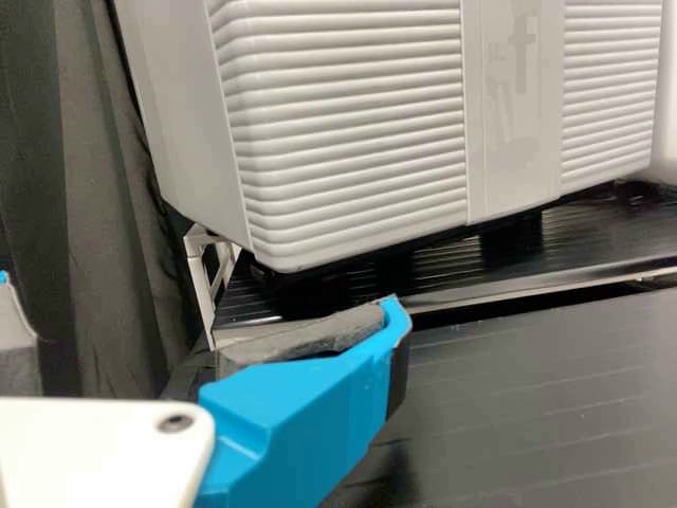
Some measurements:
Along the camera's viewing axis, the spot at pixel (190, 307) is 1.03 m out.
The spot at pixel (305, 432) lies at roughly 0.09 m from the camera.
The spot at pixel (51, 260) is at a depth of 0.85 m.
Depth comparison of the spot at pixel (458, 225) and the spot at pixel (114, 181): the farther is the spot at pixel (114, 181).
Out of the spot at pixel (386, 237) and the spot at pixel (608, 220), the one further from the camera is the spot at pixel (608, 220).
The straight-line distance between the spot at pixel (114, 181) and the spot at pixel (608, 220) is 0.80 m.
In the real scene, the spot at pixel (386, 237) and the spot at pixel (305, 432) are separated by 0.24 m, point to point.
